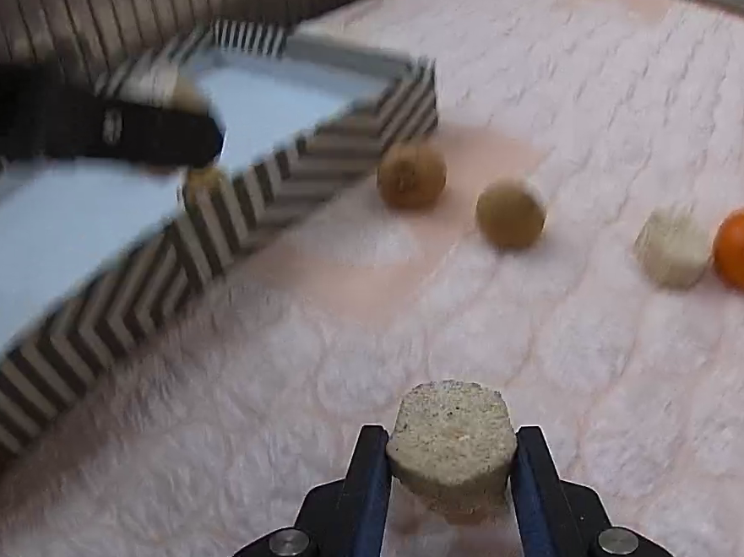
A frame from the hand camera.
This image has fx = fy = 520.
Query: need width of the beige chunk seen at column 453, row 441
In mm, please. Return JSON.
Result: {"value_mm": 27}
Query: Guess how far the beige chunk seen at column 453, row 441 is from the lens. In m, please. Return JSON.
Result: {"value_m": 0.111}
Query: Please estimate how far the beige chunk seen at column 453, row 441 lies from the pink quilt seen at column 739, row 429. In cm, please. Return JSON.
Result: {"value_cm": 9.6}
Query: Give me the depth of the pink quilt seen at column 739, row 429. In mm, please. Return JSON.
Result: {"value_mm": 140}
